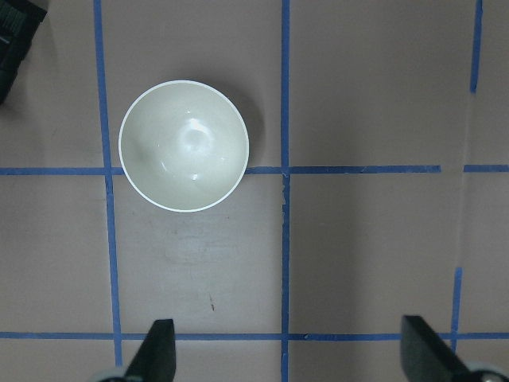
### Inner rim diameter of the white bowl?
Roughly 142 mm.

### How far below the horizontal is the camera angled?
Roughly 82°.

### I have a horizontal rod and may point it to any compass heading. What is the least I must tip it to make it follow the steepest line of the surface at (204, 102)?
Roughly 62°.

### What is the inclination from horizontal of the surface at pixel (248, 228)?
Roughly 0°.

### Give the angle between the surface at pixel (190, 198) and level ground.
Roughly 76°.

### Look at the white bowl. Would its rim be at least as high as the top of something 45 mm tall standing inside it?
Yep.

